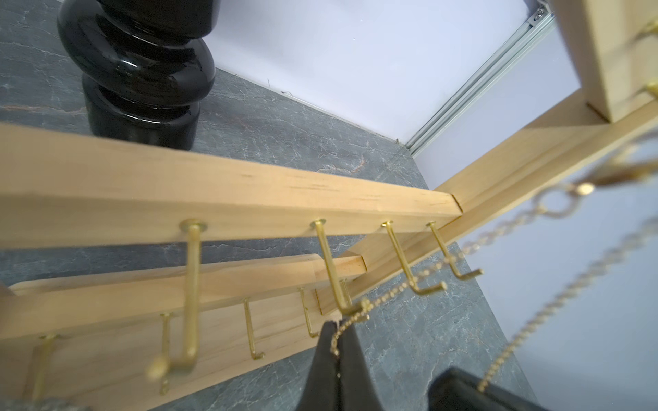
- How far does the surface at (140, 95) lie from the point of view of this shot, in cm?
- 18.3cm
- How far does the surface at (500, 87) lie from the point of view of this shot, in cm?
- 56.2cm
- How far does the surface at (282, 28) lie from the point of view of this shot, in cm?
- 40.2cm
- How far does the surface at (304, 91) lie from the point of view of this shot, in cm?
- 50.3cm
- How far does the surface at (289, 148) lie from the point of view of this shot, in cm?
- 37.8cm
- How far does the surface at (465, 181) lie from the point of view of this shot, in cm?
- 14.6cm
